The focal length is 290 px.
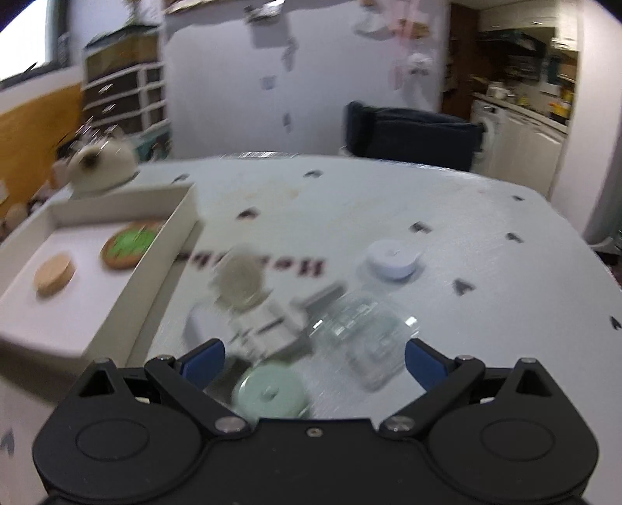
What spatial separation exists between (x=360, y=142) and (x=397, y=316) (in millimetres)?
570

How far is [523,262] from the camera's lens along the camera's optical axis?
31.5cm

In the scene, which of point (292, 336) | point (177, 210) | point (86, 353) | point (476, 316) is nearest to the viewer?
point (86, 353)

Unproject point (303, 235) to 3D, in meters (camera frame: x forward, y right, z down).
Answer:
(0.347, -0.017, -0.041)

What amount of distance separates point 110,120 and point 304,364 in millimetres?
1244

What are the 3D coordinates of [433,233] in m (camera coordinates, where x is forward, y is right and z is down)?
(0.360, 0.153, -0.048)

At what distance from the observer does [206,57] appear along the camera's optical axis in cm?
88.9

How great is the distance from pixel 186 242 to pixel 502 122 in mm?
2668

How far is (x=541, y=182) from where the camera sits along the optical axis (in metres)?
1.50

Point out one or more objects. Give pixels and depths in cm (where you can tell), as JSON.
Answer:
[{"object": "white puck", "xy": [392, 260], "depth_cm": 28.7}, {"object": "clear plastic case", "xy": [362, 330]}, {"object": "pale green disc", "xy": [270, 392], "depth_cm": 18.0}, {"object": "round translucent cap", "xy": [239, 278], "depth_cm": 24.6}]

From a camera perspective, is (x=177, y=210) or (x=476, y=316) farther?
(x=177, y=210)

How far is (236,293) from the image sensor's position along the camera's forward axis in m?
0.24

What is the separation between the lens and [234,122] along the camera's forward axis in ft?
3.54

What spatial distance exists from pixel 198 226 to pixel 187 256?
67 mm

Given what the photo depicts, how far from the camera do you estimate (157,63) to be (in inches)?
33.01

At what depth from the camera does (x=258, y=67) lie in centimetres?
92.5

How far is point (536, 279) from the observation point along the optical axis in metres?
0.29

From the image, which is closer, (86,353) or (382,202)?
(86,353)
